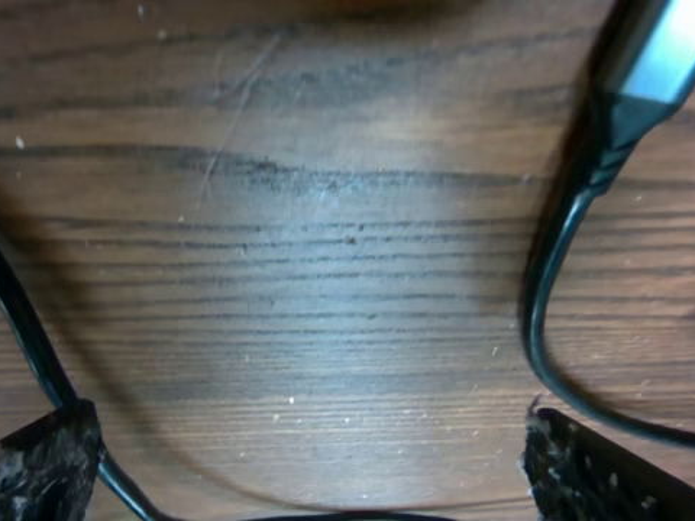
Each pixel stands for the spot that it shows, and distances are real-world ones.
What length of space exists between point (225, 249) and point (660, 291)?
90 millimetres

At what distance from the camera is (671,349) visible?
11.8cm

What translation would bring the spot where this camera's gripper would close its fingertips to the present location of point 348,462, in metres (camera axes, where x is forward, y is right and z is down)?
(0.061, 0.007, 0.033)

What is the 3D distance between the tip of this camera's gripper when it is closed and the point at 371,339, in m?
0.024

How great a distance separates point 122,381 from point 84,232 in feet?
0.165

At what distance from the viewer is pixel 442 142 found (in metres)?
0.072

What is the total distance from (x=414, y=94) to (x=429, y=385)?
3.16 inches

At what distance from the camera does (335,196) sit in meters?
0.078

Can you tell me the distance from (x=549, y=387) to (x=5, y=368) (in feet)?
0.448

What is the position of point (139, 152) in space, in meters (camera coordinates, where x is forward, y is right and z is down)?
(0.070, -0.032, -0.016)

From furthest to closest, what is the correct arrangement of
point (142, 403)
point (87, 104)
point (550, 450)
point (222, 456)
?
point (222, 456) > point (142, 403) > point (550, 450) > point (87, 104)

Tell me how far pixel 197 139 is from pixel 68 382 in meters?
0.072

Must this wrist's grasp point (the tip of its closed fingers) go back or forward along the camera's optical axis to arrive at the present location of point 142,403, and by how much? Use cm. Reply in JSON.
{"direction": "forward", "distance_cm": 2.7}

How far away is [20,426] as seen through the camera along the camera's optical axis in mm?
127

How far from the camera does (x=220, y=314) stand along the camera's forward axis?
0.098 meters

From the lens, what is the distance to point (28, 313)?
8.8cm

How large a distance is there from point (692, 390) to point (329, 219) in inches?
4.65

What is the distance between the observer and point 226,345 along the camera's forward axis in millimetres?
106

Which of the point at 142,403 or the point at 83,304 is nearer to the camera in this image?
the point at 83,304

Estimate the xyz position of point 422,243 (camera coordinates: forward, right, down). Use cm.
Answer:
(8.7, 1.4, -0.3)

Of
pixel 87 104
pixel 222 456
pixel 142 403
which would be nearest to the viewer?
pixel 87 104

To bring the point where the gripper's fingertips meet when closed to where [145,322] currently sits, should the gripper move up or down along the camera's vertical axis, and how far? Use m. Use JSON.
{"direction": "up", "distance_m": 0.021}

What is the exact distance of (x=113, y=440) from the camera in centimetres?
13.7

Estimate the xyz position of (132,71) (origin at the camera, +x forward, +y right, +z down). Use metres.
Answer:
(0.061, -0.029, -0.025)

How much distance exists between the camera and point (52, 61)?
0.059m

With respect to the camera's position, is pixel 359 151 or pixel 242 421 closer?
pixel 359 151

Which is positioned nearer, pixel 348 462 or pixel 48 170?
pixel 48 170
